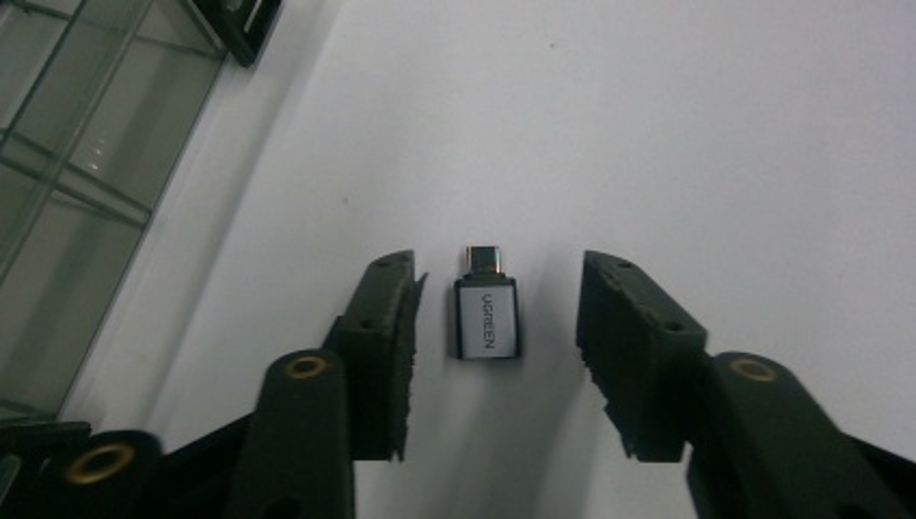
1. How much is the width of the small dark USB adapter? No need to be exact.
Roughly 14 mm.
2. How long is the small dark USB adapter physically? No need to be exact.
Roughly 26 mm.
